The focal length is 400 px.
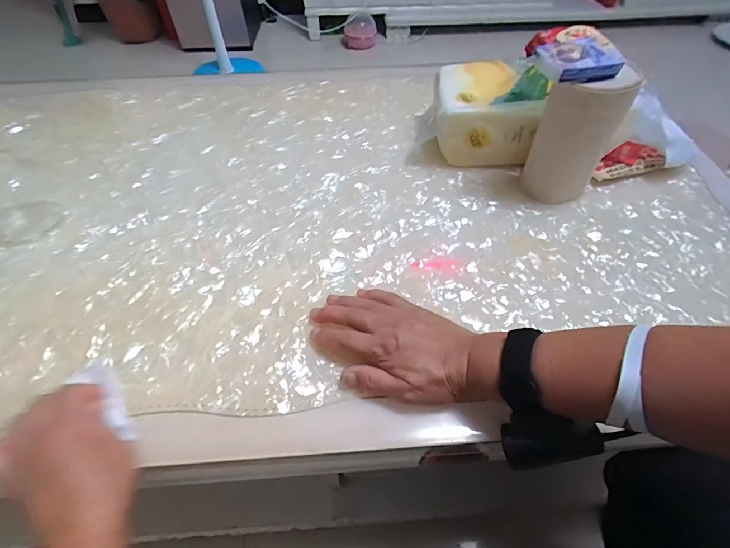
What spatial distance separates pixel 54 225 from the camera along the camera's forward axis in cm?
51.0

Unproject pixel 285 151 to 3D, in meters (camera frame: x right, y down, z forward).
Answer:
(-0.120, -0.184, 0.606)

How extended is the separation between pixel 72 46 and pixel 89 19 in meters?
0.171

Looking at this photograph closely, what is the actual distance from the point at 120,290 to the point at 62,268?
0.084 metres

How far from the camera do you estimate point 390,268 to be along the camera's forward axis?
1.511ft

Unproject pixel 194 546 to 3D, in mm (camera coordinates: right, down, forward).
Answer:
(-276, 442, 653)

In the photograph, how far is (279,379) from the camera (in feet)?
1.237

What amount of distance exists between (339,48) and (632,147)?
1.966m

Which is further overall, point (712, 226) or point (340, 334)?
point (712, 226)

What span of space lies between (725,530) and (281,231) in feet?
1.835

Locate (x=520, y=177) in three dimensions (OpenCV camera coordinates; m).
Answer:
(0.215, -0.133, 0.557)

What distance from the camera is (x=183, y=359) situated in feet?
1.287

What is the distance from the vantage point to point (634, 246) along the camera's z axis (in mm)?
484

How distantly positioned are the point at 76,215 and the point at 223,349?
30.3cm

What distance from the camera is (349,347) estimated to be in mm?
362

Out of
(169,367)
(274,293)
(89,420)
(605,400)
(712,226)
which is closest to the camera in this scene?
(605,400)

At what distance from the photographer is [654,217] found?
1.694 feet

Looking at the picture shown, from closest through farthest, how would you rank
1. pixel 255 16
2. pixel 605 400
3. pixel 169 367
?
pixel 605 400
pixel 169 367
pixel 255 16

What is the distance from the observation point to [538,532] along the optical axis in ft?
2.216

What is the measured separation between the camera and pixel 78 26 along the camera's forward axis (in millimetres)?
2112

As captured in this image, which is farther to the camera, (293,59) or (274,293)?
(293,59)

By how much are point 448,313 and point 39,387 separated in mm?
396

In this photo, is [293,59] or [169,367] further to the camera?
[293,59]
